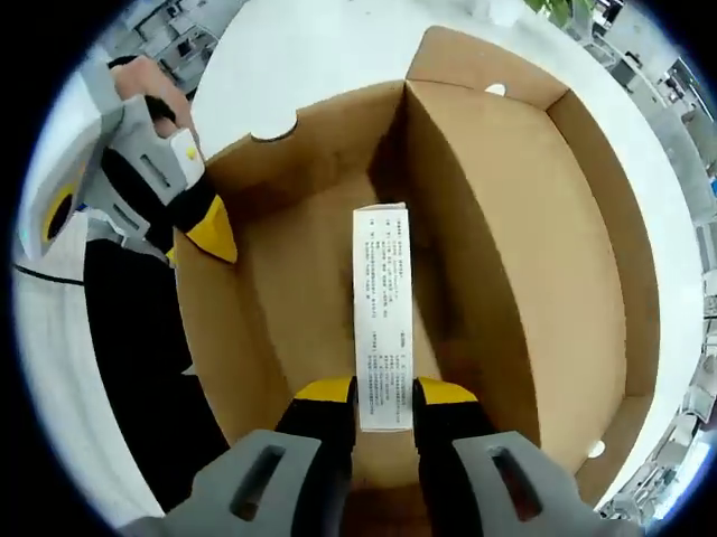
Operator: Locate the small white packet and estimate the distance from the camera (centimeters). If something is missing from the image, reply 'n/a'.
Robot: column 382, row 331, 10.6 cm
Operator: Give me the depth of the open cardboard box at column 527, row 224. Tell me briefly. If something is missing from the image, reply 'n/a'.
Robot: 9.3 cm or so.
